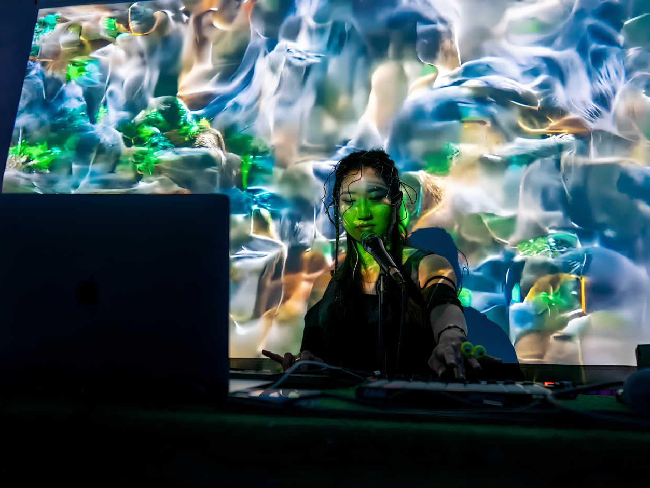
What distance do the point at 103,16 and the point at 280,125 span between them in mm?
1494

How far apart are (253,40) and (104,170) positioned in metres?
1.27

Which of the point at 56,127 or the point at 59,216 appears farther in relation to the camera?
the point at 56,127

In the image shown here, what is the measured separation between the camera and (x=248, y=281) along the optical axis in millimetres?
2720

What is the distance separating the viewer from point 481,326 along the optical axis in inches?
95.1

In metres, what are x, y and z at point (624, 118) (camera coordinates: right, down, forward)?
(1.60, -0.67, 2.37)

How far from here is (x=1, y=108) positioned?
1973 mm

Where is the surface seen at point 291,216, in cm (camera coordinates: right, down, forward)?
(-20, -16, 272)

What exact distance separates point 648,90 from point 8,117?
10.2 feet

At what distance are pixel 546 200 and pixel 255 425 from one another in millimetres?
2389

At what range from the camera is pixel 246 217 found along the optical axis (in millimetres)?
2780

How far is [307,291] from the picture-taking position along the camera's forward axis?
8.65 feet

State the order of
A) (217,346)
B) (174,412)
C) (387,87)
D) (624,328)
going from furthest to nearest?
(387,87), (624,328), (217,346), (174,412)

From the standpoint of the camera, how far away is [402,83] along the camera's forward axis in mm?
2655

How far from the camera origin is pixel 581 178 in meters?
2.39

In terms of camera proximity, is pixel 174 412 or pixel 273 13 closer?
pixel 174 412

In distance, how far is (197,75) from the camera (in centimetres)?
295

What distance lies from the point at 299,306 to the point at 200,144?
3.92 feet

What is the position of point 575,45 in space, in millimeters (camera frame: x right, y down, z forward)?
(1386, -1097, 2469)

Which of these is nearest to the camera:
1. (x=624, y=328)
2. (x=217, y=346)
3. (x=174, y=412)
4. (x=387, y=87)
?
(x=174, y=412)

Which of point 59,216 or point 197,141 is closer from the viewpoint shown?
point 59,216

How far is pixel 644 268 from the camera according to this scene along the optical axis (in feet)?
7.43

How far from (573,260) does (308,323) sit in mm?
1479
